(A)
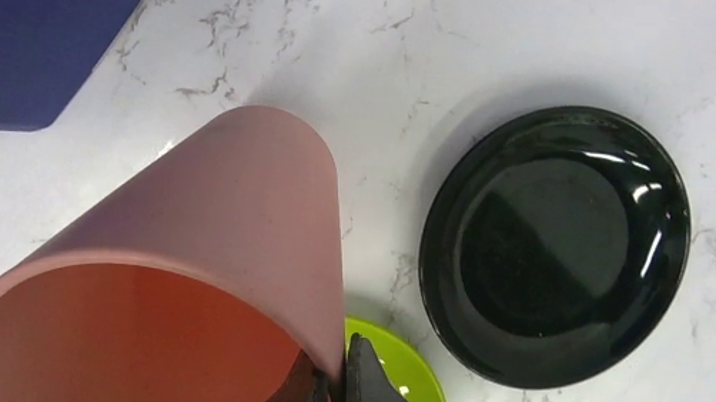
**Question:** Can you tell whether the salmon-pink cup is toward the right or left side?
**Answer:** left

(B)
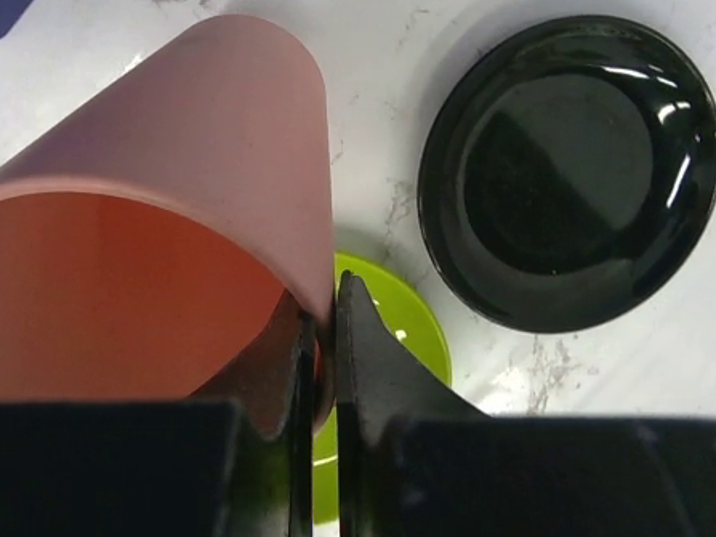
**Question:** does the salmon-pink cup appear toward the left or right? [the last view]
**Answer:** left

